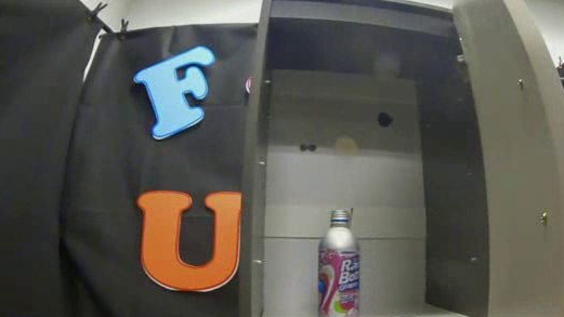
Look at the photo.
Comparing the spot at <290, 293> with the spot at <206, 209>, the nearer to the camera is the spot at <290, 293>.
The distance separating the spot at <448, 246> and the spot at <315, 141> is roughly 36.8 centimetres.
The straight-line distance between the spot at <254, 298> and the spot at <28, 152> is 77.0 centimetres.
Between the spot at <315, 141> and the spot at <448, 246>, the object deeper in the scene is the spot at <315, 141>.
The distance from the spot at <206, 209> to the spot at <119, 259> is 27.9 centimetres.
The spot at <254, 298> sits 41.7 centimetres from the camera.
